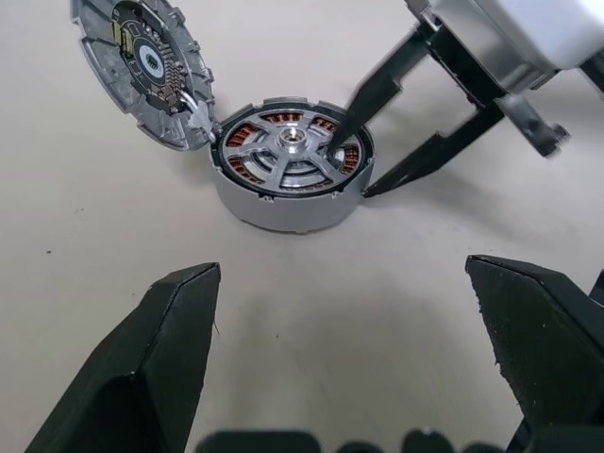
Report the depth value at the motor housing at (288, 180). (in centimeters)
18.9 centimeters
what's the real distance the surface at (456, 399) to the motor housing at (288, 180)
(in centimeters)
12.2 centimeters
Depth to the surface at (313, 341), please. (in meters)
0.160 meters
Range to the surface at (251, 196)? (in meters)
0.181 meters
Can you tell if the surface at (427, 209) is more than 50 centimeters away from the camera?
no
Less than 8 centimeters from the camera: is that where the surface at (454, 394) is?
no
